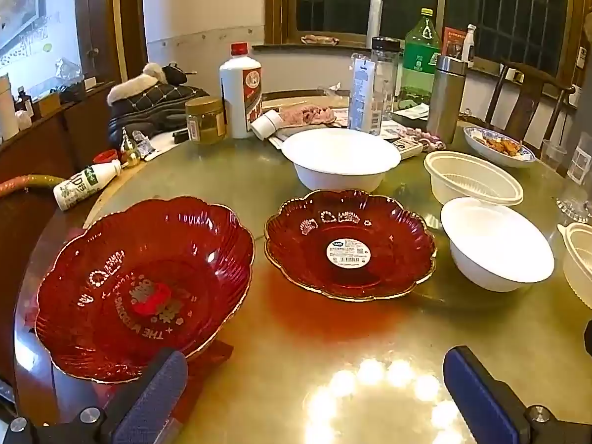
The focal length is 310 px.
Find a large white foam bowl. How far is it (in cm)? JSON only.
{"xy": [498, 249], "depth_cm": 30.4}
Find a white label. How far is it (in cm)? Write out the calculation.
Location: (347, 253)
Opposite edges: (326, 253), (370, 253)
Span in pixels = 370 - 326 = 44 px
Real span ~ 4.4 cm
Distance = focal length * real span / span in pixels = 310 * 4.4 / 44 = 31.0 cm
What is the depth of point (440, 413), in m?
0.22
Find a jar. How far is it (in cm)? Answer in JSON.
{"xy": [204, 111], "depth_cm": 46.9}
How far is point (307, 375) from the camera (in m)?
0.24
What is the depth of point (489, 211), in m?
0.31
